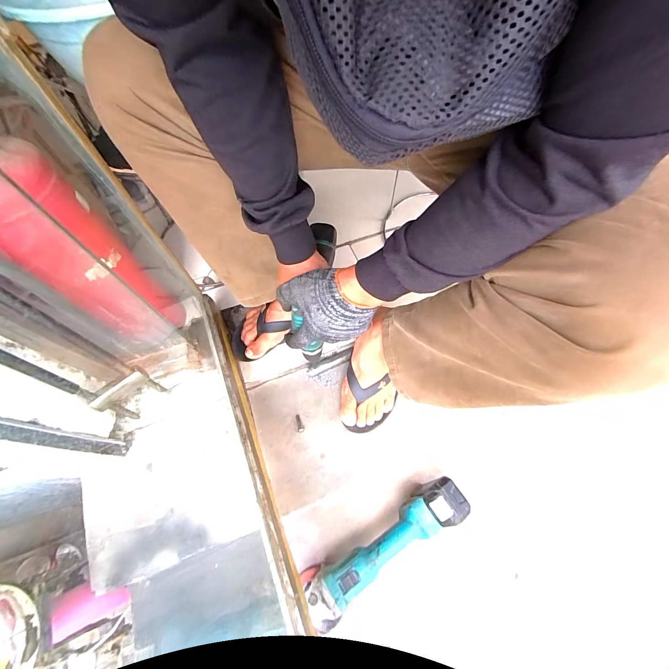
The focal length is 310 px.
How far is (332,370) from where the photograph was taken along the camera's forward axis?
2.244ft

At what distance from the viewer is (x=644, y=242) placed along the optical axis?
0.207m

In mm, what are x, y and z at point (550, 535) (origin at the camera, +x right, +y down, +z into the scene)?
(720, 668, 1041)

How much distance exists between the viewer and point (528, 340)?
0.266 meters

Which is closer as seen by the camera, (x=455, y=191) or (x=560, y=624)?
(x=455, y=191)

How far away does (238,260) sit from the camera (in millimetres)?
535

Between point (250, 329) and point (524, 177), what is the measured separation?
0.547 metres

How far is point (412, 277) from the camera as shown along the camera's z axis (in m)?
0.322

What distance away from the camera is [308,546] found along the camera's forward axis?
25.29 inches

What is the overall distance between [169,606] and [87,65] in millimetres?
847

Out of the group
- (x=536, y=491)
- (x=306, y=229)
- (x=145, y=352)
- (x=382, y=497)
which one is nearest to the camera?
(x=306, y=229)

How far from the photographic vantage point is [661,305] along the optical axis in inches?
7.50

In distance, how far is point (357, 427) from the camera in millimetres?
619

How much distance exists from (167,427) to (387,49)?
69.3 centimetres

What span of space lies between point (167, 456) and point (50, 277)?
37.9 centimetres

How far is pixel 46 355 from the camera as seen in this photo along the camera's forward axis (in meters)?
0.498

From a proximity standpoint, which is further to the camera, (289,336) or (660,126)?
(289,336)

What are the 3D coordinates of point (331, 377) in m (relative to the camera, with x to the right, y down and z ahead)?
(-0.007, 0.094, 0.680)

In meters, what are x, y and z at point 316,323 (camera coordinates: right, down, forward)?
(-0.023, -0.015, 0.416)

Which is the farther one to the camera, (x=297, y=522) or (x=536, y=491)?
(x=536, y=491)

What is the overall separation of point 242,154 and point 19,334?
1.318ft

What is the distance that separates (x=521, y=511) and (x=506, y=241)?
1.263 m

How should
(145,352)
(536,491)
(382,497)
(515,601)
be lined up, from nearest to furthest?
(145,352) → (382,497) → (515,601) → (536,491)
